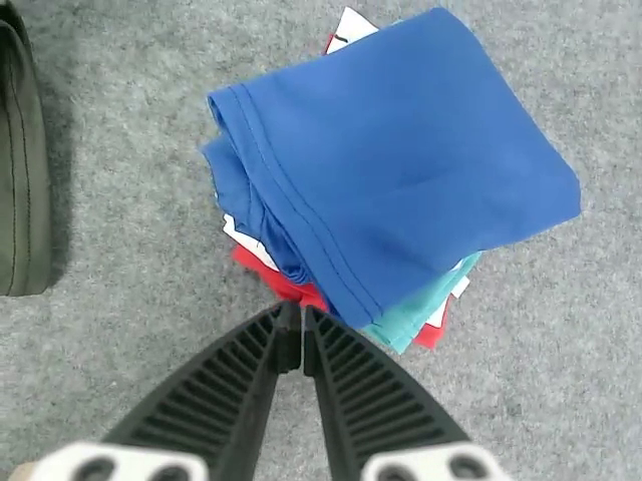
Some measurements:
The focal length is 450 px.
1. How wide is the blue shirt located at (x=401, y=160), so I know how far to open the claw? (in inches)
6.6 inches.
2. Guess how far the olive shirt located at (x=20, y=160) is from the lens. (in inches)
10.1 inches.
3. Compute the norm of the vector from the olive shirt located at (x=20, y=160) to the blue shirt located at (x=401, y=160). (in inches)
8.5 inches.
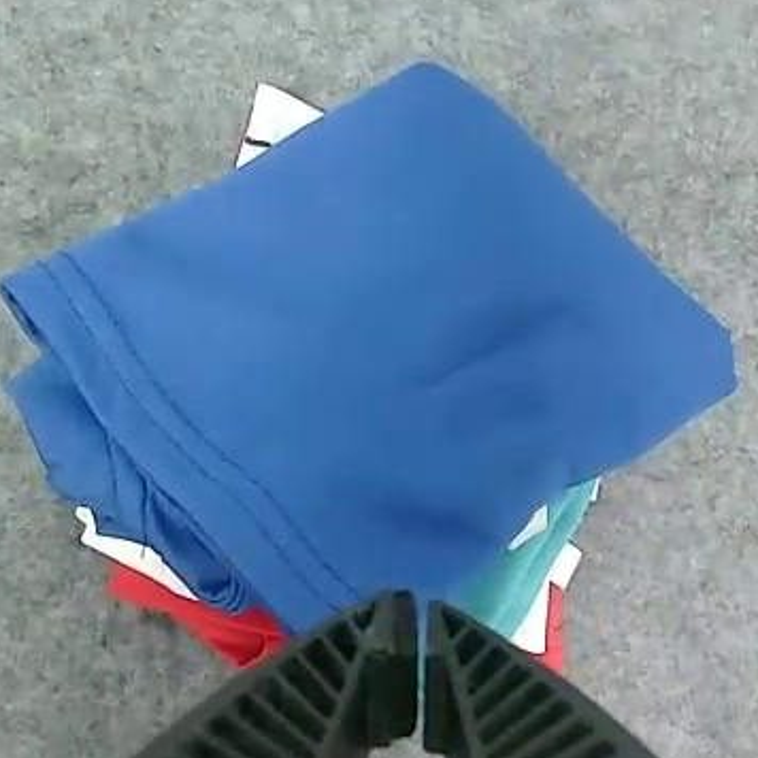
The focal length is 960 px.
4. Guess how far the blue shirt located at (x=377, y=358) is from the lens. (in inches)
10.6 inches.
